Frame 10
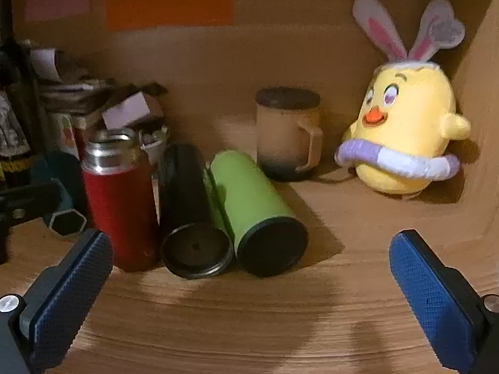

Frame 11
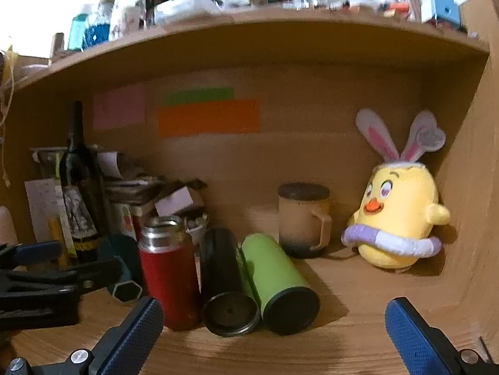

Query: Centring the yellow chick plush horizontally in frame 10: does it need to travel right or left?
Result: Left.
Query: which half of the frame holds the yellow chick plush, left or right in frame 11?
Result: Right.
